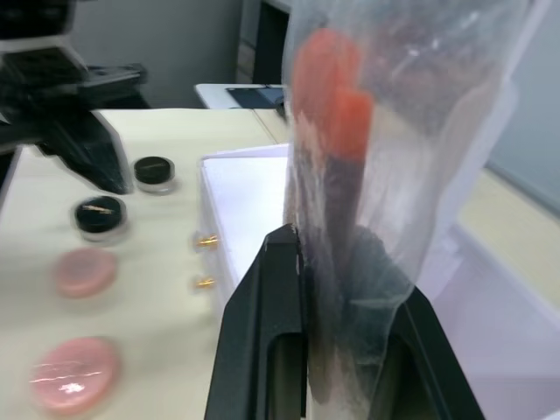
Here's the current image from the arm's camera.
**Estimate the distance from the camera to point (409,344). Tell me briefly.**
Estimated at 2.4 inches.

**Estimate the distance from the camera to point (478,31). Tell me briefly.**
Estimated at 2.8 inches.

**Estimate the distance from the camera to point (217,213). Tell me briefly.**
Estimated at 10.3 inches.

**Estimate the distance from the camera to point (222,167). Tell me briefly.**
Estimated at 12.2 inches.

